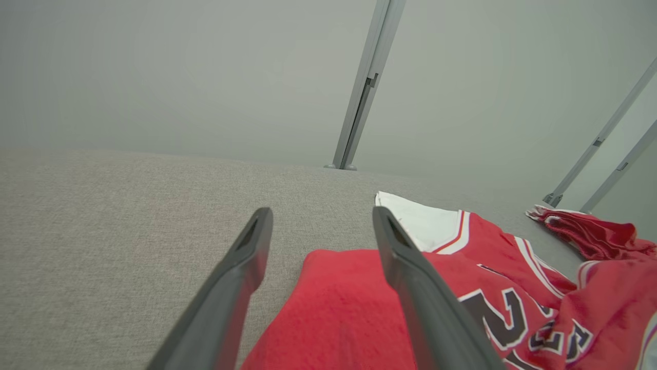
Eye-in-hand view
**Question:** How far into the scene is the point at x=502, y=130, counting from the camera in millimetres?
**Answer:** 812

**Question:** How far does the post near x=364, y=87 sit from the point at x=132, y=205 in millimetres?
**Answer:** 559

**Question:** Please tell me the depth of the point at x=462, y=58 as seen from the camera. Give it in millimetres.
**Answer:** 656

**Question:** How far away from the viewer does the point at x=122, y=301 sit in millimetres?
**Answer:** 162

**Question:** what depth is the post near x=364, y=87 at
Give it in millimetres.
**Answer:** 644

**Question:** What is the true 3D distance from the point at x=366, y=233 to the point at x=462, y=58 in millimetres?
**Answer:** 623

**Question:** How far do you reckon the point at x=532, y=112 is from the point at x=433, y=335 in millimetres?
**Answer:** 1012

**Question:** How far does the point at x=366, y=233 lie from the point of view of this shot in millimetres?
**Answer:** 277

